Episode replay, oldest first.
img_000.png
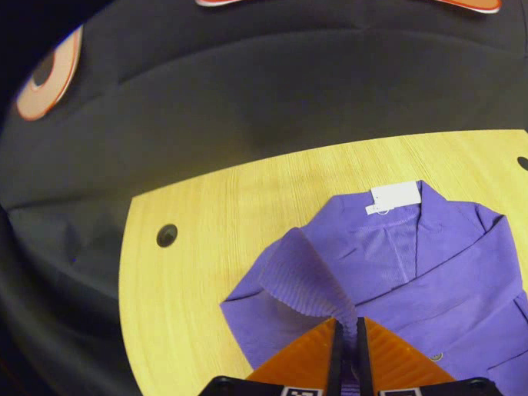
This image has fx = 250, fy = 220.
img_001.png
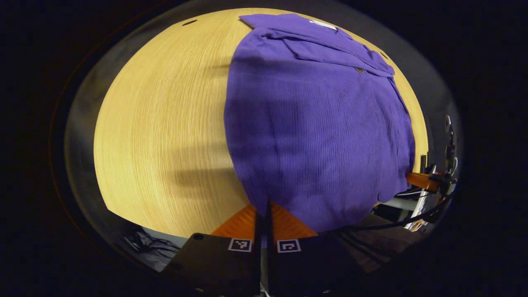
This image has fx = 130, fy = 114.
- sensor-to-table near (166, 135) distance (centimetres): 13.4
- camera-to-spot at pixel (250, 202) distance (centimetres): 13.2
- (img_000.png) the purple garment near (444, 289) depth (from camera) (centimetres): 24.6
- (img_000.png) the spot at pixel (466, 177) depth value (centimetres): 36.1
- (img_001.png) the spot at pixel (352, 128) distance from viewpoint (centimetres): 15.2
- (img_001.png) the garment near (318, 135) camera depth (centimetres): 14.5
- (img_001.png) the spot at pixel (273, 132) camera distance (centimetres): 14.3
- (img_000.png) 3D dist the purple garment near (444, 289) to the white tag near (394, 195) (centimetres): 19.7
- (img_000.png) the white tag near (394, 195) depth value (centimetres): 37.2
